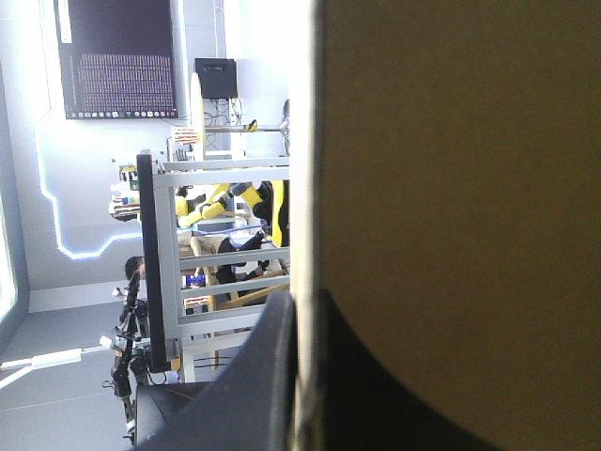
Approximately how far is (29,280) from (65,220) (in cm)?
86.5

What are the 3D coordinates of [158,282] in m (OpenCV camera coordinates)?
(-0.533, 0.308, 1.793)

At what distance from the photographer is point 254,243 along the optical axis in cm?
456.2

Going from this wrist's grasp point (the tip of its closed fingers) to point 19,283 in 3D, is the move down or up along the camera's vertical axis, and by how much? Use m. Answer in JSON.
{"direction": "down", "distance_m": 0.928}

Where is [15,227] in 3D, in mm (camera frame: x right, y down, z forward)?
(-3310, 301, 5527)

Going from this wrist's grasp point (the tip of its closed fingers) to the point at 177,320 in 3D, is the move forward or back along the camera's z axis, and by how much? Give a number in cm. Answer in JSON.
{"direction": "forward", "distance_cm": 174.6}

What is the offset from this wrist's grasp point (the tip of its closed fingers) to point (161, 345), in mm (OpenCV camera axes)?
(-538, 538, 1740)

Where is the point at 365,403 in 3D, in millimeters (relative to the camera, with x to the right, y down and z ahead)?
(10, 30, 69)

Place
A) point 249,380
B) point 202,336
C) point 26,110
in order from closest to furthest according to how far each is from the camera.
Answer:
1. point 249,380
2. point 202,336
3. point 26,110

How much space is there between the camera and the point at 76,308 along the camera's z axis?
5.834 meters

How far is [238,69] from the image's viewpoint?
5.757m

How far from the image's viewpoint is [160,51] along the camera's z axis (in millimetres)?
5835

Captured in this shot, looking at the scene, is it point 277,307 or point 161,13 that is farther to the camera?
point 161,13

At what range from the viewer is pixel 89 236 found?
596.0 cm

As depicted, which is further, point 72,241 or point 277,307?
point 72,241

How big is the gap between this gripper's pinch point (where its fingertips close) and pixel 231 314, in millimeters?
1931

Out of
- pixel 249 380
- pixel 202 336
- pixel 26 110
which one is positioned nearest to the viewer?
pixel 249 380

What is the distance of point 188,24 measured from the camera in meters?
5.891

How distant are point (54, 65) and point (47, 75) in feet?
0.489

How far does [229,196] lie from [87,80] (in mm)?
3101

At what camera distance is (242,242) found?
15.597 feet

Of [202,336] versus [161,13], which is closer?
[202,336]

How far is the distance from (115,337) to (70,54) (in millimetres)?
4588

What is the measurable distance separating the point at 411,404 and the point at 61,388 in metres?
5.067

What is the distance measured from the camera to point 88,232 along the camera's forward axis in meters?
5.947

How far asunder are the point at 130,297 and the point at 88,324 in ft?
10.879

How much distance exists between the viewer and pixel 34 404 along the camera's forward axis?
4130mm
